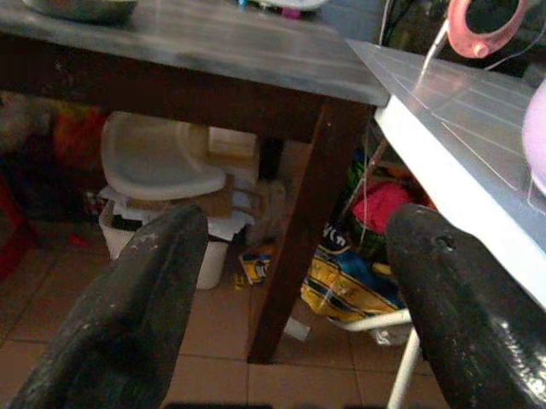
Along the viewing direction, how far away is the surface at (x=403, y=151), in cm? Maybe 35.6 centimeters.
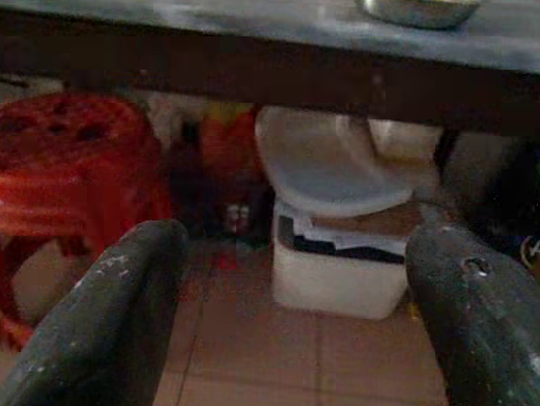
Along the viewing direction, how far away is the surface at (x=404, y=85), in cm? Maybe 40.6 centimeters.
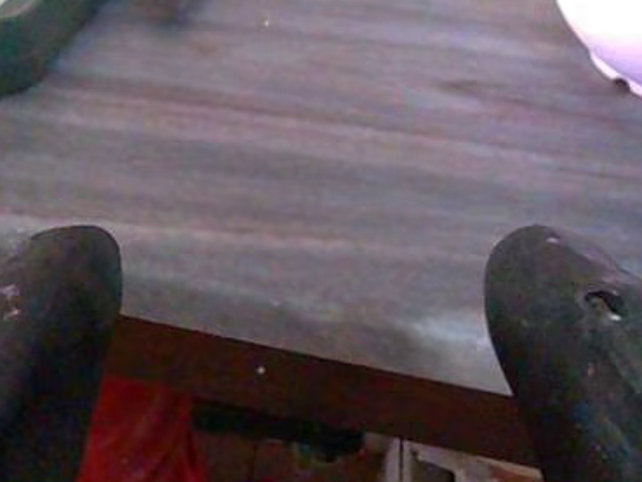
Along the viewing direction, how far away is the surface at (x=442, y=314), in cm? Maybe 16.0 centimeters.
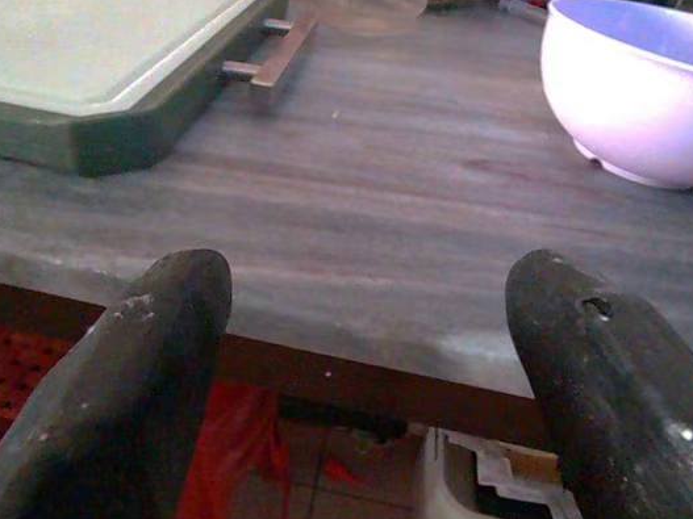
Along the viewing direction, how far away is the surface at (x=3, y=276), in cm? Maybe 16.3 centimeters.
